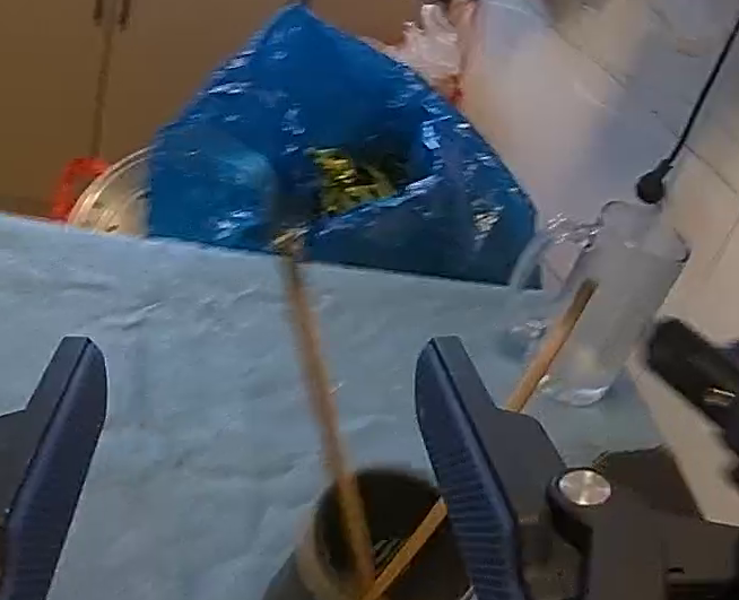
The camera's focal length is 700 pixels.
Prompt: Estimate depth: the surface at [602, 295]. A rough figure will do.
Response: about 20 in

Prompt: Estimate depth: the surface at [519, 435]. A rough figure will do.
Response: about 4 in

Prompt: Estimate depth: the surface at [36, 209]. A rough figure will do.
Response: about 60 in

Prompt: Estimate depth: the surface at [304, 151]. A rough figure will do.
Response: about 32 in

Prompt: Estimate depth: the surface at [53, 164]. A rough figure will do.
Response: about 57 in

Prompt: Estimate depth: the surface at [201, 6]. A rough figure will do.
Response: about 51 in

